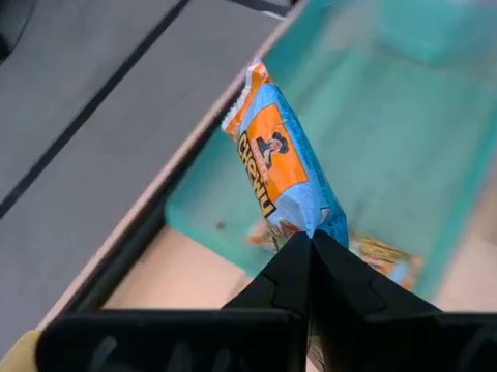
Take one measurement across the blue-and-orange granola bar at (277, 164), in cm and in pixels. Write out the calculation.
Actual size ~ 2.5 cm
Opposite edges: (249, 177), (312, 150)
Apparent size = sqrt((312 - 249)**2 + (177 - 150)**2) = 69 px
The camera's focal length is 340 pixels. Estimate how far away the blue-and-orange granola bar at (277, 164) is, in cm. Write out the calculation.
Distance from the camera = focal length * actual size / apparent size = 340 * 2.5 / 69 = 12.3 cm
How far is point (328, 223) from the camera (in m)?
0.11
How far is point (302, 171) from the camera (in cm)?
11.2
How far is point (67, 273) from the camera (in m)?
1.37
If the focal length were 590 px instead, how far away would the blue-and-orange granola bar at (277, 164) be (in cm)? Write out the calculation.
Distance from the camera = focal length * actual size / apparent size = 590 * 2.5 / 69 = 21.4 cm
